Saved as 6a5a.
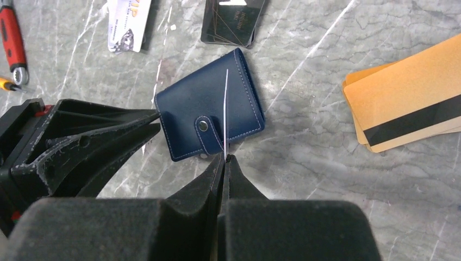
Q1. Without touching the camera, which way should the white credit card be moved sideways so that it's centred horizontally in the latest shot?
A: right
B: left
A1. A: right

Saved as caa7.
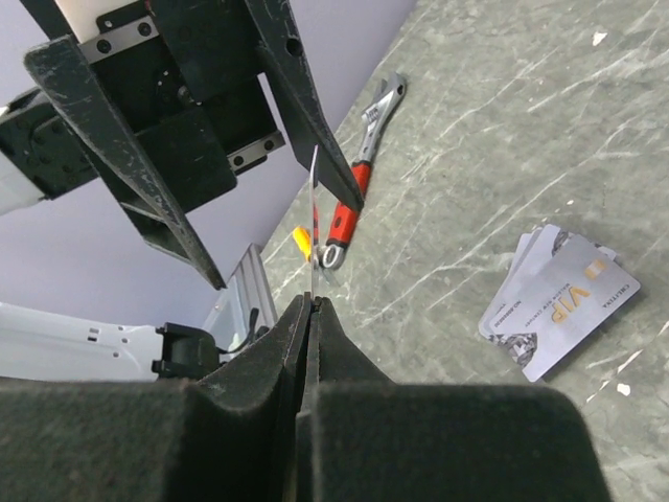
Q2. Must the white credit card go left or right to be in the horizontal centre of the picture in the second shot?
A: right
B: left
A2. B: left

